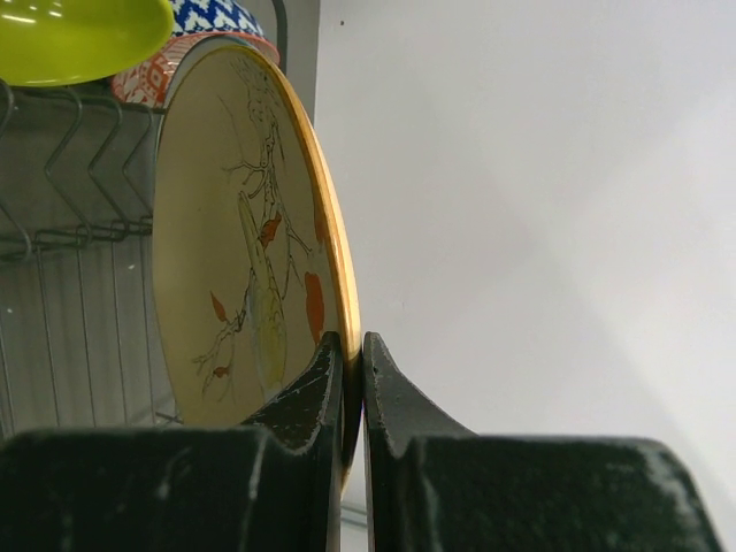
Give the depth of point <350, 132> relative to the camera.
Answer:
approx. 71.9 cm
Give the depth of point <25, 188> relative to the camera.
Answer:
approx. 29.2 cm
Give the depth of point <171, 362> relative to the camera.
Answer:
approx. 27.4 cm
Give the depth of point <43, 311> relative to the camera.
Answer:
approx. 31.6 cm
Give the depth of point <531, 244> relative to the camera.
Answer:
approx. 68.3 cm
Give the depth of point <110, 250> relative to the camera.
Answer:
approx. 36.7 cm
